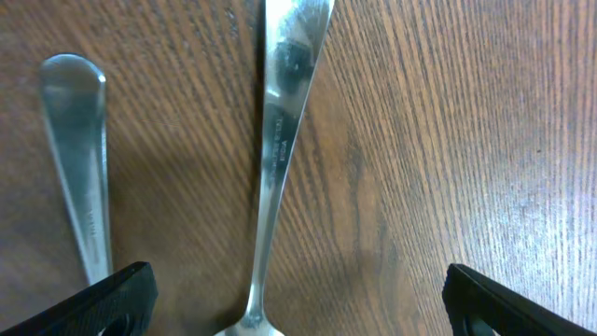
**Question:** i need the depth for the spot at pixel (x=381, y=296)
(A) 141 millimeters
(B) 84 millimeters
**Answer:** (A) 141 millimeters

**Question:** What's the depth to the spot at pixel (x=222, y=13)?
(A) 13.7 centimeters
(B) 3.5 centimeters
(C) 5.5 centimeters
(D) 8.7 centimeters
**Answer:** (D) 8.7 centimeters

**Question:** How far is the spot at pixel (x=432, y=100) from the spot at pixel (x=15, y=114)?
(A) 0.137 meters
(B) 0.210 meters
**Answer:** (A) 0.137 meters

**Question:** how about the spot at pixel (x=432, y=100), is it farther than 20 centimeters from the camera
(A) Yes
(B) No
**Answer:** (B) No

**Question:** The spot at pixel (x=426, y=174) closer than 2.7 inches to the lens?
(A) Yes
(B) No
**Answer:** (B) No

